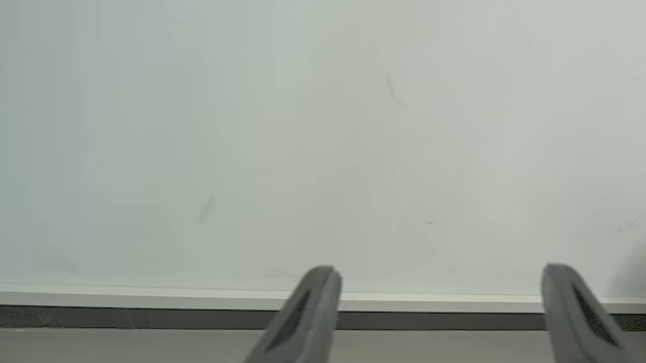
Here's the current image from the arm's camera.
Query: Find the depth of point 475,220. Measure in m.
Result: 0.659 m, roughly.
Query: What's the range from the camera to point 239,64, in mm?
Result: 565 mm, roughly.
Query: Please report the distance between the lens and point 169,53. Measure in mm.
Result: I'd say 562 mm.
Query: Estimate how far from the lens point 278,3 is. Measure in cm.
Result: Maybe 53.5 cm.
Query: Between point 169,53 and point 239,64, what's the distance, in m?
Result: My estimate is 0.067 m.
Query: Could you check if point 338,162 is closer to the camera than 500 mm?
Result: No
